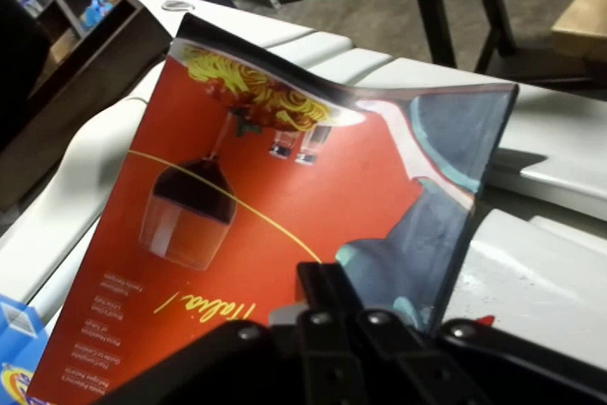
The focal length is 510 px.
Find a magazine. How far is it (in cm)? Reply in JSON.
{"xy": [290, 168], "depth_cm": 36.1}
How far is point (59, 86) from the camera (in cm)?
65.9
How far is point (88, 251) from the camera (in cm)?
35.0
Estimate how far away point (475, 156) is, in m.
0.288
